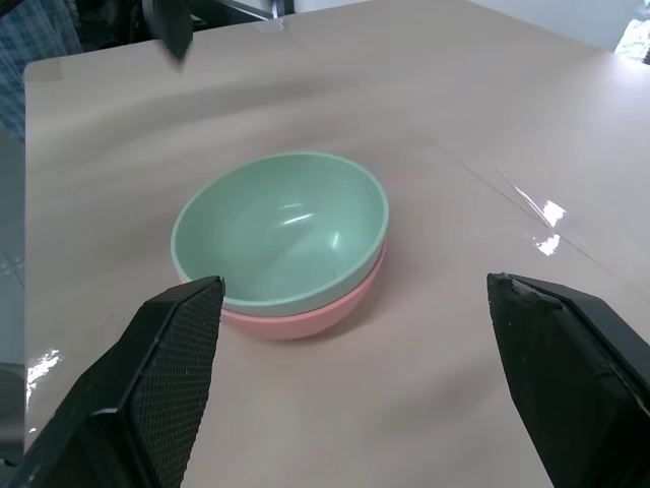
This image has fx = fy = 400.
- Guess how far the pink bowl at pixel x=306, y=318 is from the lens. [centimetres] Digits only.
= 20.9
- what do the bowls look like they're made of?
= They look like smooth, matte plastic.
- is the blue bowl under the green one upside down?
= The bowl under the green one is pink, and it's upright.
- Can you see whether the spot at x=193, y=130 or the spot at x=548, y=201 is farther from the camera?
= spot at x=193, y=130
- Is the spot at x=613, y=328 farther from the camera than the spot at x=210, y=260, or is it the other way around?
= spot at x=210, y=260
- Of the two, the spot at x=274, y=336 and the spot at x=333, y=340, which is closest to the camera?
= spot at x=274, y=336
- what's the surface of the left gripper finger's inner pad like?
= It has a fine, grid-like texture of small raised bumps.
